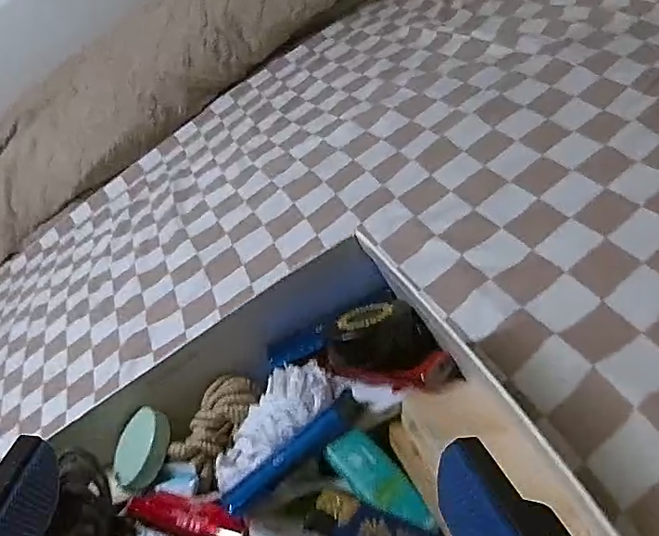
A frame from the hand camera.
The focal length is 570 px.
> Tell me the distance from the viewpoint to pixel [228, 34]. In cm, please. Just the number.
91.8
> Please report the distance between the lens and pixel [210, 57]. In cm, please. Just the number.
92.8
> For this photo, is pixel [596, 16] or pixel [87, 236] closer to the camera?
pixel [596, 16]
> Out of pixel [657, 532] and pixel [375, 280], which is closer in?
pixel [657, 532]
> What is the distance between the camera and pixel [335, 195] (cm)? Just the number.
57.6
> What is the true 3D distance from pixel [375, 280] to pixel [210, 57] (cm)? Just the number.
73.9
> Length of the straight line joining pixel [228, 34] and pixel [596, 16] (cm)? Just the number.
60.6
